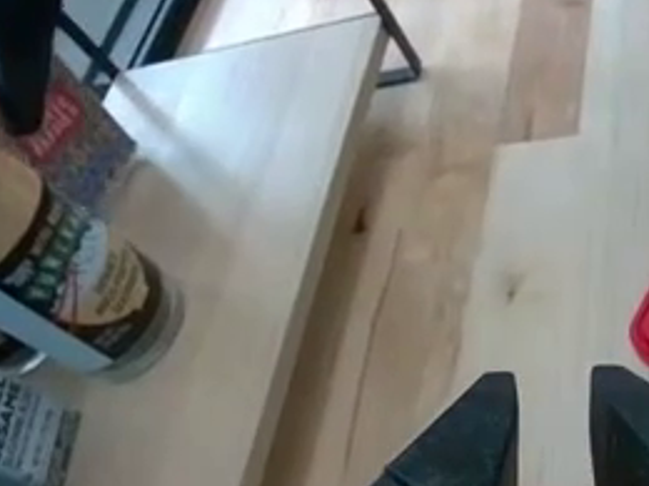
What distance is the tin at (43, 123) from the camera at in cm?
43.1 cm
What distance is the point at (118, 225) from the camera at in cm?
45.5 cm
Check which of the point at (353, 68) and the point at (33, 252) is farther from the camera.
the point at (353, 68)
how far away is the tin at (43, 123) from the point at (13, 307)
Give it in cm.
13.1 cm
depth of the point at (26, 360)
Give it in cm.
41.2 cm
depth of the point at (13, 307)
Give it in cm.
33.1 cm
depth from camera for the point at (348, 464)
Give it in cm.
34.8 cm
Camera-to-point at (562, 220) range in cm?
35.9 cm
